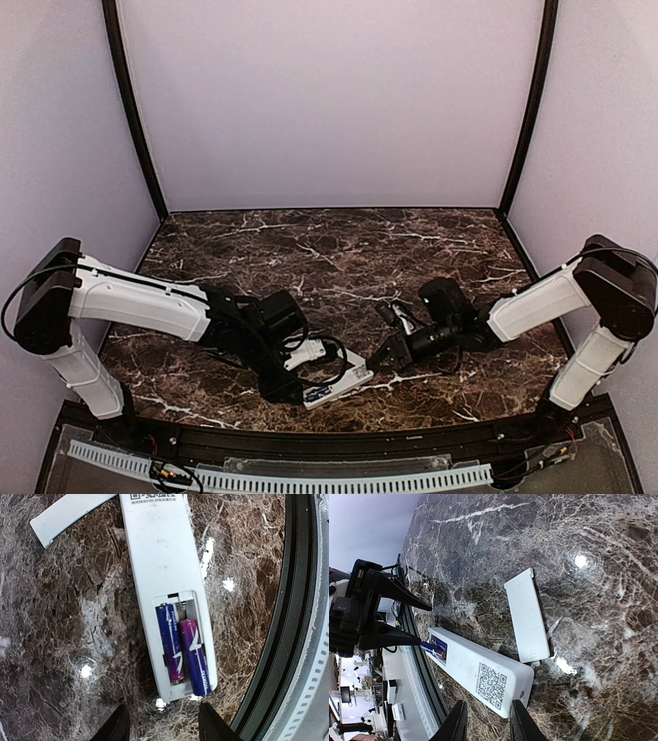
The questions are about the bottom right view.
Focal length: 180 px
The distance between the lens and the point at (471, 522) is 18.6 centimeters.
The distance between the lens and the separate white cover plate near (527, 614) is 11.5 centimeters.
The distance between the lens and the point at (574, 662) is 9.1 centimeters.
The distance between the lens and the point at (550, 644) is 10.4 centimeters.
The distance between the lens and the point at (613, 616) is 7.4 centimeters.
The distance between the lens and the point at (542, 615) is 11.0 centimeters.
